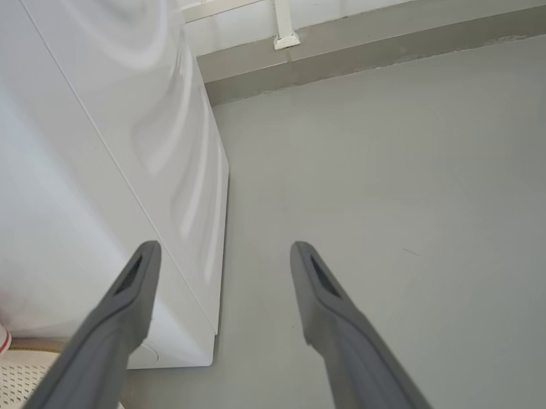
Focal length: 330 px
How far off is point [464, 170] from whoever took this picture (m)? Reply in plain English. Estimated at 0.617 m.
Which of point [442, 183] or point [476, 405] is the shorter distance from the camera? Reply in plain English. That would be point [476, 405].
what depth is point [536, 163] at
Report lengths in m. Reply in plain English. Looks like 0.598 m.
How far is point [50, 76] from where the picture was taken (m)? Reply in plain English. About 0.184 m.
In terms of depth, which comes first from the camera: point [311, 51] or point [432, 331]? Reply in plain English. It's point [432, 331].
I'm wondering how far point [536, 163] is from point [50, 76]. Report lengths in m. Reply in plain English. The distance is about 0.693 m.
